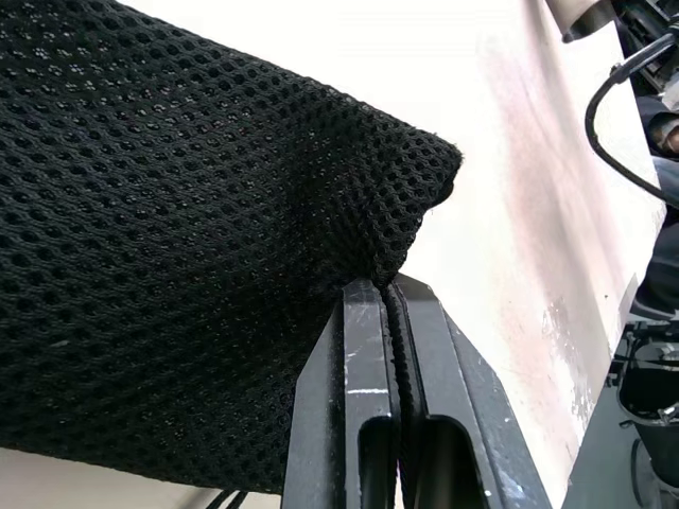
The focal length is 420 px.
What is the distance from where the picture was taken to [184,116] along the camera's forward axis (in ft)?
0.306

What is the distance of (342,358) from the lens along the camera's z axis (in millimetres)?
66

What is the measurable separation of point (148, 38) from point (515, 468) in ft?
0.339

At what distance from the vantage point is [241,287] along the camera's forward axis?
0.093m

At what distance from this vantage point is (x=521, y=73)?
0.919 ft

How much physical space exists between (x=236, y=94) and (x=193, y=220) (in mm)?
33

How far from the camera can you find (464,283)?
0.659ft

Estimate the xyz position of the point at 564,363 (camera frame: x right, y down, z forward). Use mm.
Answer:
(144, 69, 265)

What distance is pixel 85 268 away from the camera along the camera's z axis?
0.076 metres

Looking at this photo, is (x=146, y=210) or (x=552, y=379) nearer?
(x=146, y=210)

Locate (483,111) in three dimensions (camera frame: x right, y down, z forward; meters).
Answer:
(0.082, -0.082, 0.237)

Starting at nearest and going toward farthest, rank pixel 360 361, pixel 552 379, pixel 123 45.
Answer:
pixel 360 361 → pixel 123 45 → pixel 552 379

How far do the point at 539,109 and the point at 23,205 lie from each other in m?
0.308

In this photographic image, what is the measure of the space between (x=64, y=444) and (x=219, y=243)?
0.046m

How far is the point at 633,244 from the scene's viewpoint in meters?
0.400

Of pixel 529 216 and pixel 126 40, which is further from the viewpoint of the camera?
pixel 529 216

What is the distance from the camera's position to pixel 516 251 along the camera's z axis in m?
0.240

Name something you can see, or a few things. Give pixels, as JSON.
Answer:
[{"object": "soft black mesh drawstring pouch", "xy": [190, 243]}]
